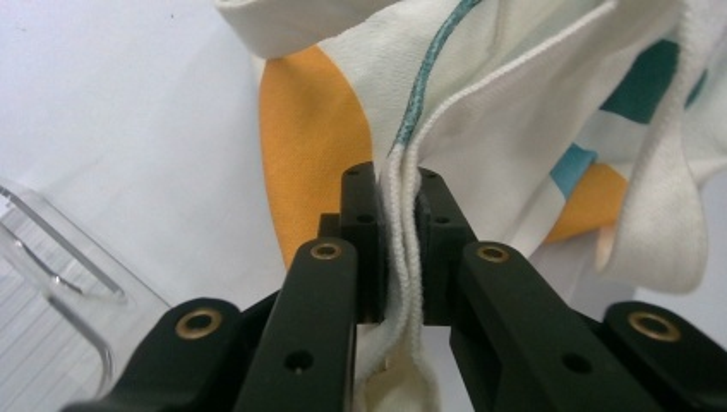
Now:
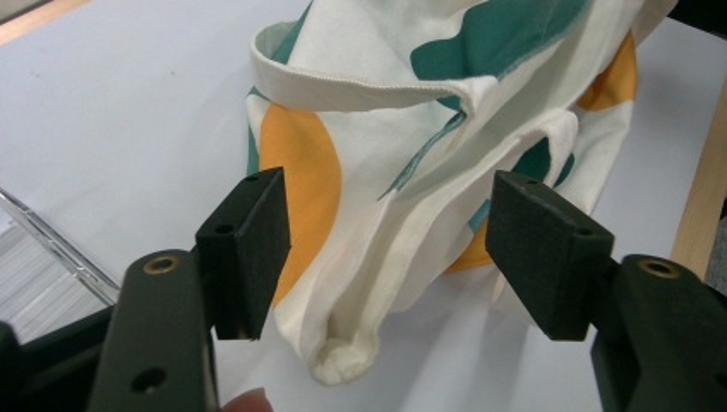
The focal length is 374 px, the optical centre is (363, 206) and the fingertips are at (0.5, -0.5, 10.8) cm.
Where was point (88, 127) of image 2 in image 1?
[83, 89]
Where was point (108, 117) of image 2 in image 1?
[104, 75]
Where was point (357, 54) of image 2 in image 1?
out of view
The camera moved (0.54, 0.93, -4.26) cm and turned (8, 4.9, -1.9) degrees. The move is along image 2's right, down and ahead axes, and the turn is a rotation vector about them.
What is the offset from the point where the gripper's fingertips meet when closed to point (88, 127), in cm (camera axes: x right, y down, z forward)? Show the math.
Match in image 1: (83, 89)
Lens distortion: small
With the camera's turn undone = (83, 89) rotated by (-8, -4.9, 1.9) degrees = (45, 128)
Shift in x = 45 − 88 = -43 px
Pixels from centre = 45 − 363 = -318 px
Depth = (focal length × move right − pixels from centre × move ahead) / shift = (374 × 0.54 − (-318) × (-4.26)) / (-43) = (201.96 − 1354.68) / (-43) = -1152.72 / (-43) = 26.8 cm
Right of the camera ≈ -20.0 cm
Down from the camera ≈ -5.7 cm
From the fingertips = (right, down, depth) − fingertips = (-20.0, -5.7, 26.8) − (0.5, -0.5, 10.8) = (-20.5, -5.2, 16.0) cm
If I closed now, would that point be between the fingertips? no
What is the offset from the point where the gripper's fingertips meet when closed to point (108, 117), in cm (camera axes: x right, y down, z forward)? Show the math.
Match in image 1: (104, 75)
Lens distortion: small
With the camera's turn undone = (104, 75) rotated by (-8, -4.9, 1.9) degrees = (70, 116)
Shift in x = 70 − 108 = -38 px
Pixels from centre = 70 − 363 = -293 px
Depth = (focal length × move right − pixels from centre × move ahead) / shift = (374 × 0.54 − (-293) × (-4.26)) / (-38) = (201.96 − 1248.18) / (-38) = -1046.22 / (-38) = 27.5 cm
Right of the camera ≈ -18.9 cm
Down from the camera ≈ -6.6 cm
From the fingertips = (right, down, depth) − fingertips = (-18.9, -6.6, 27.5) − (0.5, -0.5, 10.8) = (-19.4, -6.1, 16.7) cm
If I closed now, would that point be between the fingertips? no
